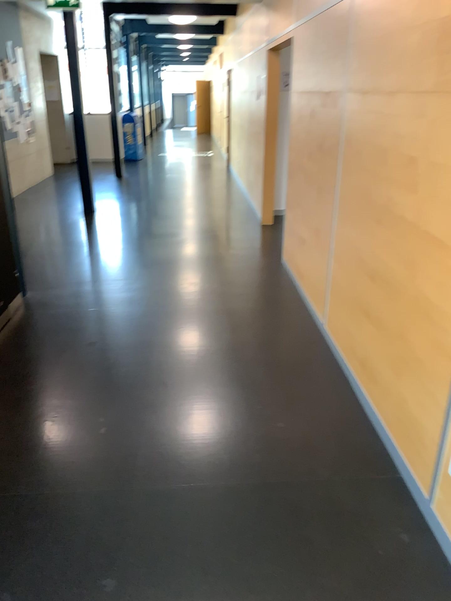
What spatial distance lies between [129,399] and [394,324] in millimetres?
1448

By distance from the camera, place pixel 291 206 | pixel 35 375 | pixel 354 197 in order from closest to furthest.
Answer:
pixel 354 197, pixel 35 375, pixel 291 206

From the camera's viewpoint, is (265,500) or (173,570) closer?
(173,570)

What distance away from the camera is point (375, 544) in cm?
186

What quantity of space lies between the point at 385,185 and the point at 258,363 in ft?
4.45

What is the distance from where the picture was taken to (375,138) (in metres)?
2.37

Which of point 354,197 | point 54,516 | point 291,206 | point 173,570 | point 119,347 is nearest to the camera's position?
point 173,570

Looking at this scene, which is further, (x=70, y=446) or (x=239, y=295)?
(x=239, y=295)

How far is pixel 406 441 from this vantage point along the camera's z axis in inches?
83.3

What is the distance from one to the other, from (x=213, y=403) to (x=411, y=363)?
3.59 ft

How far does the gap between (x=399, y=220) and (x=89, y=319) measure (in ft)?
7.88

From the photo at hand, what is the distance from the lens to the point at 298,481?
2.16 metres

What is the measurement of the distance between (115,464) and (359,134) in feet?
6.66

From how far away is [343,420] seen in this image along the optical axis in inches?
101

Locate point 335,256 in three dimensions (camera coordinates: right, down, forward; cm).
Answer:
(69, -24, 310)

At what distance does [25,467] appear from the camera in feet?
7.32

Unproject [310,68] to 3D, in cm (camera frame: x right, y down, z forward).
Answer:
(62, -164, 363)

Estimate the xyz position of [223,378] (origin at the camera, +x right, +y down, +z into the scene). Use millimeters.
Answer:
(-8, 497, 2961)

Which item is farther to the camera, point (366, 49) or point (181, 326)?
point (181, 326)

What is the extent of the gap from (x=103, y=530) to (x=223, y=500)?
0.48 metres

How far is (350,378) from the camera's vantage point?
2.89 meters

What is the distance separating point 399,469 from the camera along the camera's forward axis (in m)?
2.18

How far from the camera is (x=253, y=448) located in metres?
2.36
